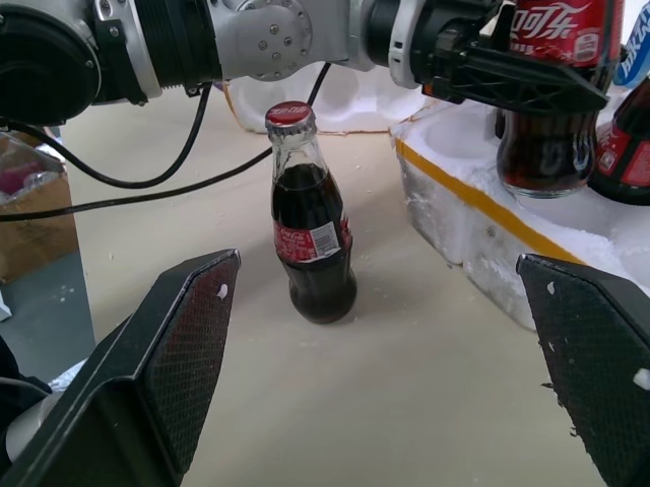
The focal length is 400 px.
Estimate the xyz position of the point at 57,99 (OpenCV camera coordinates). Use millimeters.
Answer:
(-128, -70, 193)

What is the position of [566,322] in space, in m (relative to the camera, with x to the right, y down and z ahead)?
(0.050, 0.016, 0.080)

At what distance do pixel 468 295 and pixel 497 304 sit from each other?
24 mm

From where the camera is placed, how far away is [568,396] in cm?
7.9

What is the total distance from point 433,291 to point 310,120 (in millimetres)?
193

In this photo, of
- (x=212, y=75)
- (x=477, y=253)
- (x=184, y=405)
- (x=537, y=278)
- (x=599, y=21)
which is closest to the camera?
(x=184, y=405)

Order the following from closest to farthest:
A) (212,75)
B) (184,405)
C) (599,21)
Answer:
(184,405), (599,21), (212,75)

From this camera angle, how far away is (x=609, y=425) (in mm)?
67

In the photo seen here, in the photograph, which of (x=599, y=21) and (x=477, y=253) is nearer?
(x=599, y=21)

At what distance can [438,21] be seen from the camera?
19.7 cm

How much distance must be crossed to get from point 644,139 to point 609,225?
0.06 metres

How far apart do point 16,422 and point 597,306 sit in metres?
0.47

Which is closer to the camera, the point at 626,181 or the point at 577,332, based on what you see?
the point at 577,332

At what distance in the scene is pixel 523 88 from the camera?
0.625 ft

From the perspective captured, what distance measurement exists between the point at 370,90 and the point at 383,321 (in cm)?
27.7

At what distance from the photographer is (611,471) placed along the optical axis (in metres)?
0.07

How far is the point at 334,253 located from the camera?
0.28 meters

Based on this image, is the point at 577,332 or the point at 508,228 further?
the point at 508,228

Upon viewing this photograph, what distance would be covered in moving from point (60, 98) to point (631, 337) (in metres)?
0.23

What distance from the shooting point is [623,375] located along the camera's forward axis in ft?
0.21

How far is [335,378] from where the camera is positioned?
0.986 feet

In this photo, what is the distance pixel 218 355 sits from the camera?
0.274 feet

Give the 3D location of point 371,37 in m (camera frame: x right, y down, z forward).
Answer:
(0.028, -0.114, 0.221)
